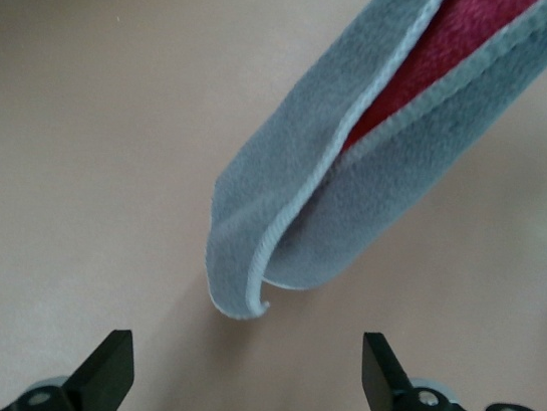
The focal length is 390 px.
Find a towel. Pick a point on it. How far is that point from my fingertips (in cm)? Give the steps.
Where the fingertips would meet: pixel (249, 340), depth ≈ 16.4 cm
Towel: pixel (466, 25), depth ≈ 11.3 cm
Forward = object depth - fingertip depth = 11.3 - 16.4 = -5.1 cm
Right of the fingertips ≈ 6.7 cm
Down from the fingertips ≈ -11.1 cm
Total distance = √(forward² + right² + down²) = √((-5.1)² + 6.7² + (-11.1)²) = 13.9 cm
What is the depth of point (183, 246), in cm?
39.2
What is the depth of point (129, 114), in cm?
42.7
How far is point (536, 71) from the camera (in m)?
0.108
